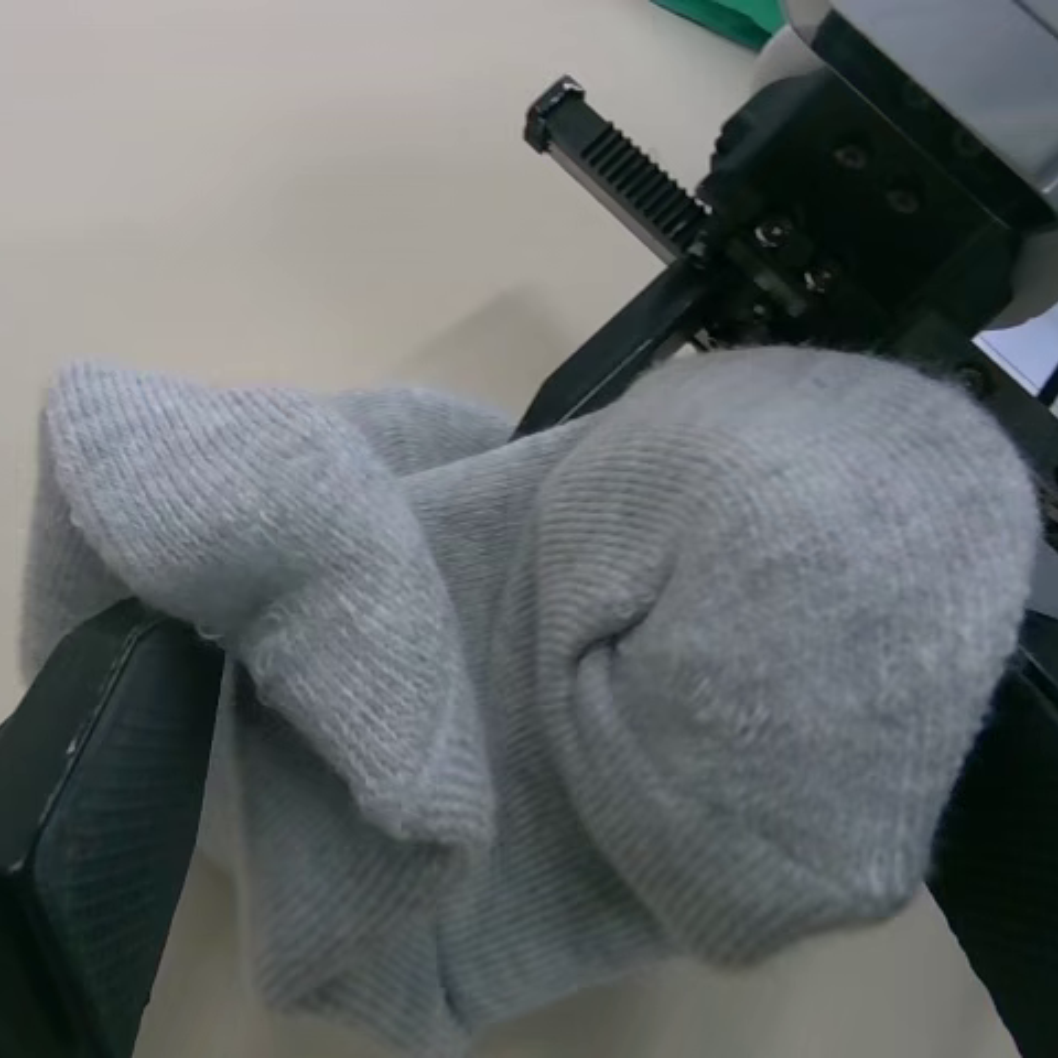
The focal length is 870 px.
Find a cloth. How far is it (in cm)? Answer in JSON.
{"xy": [609, 693], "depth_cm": 7.3}
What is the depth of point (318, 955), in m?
0.077
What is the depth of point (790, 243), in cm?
13.3
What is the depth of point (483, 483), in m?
0.106
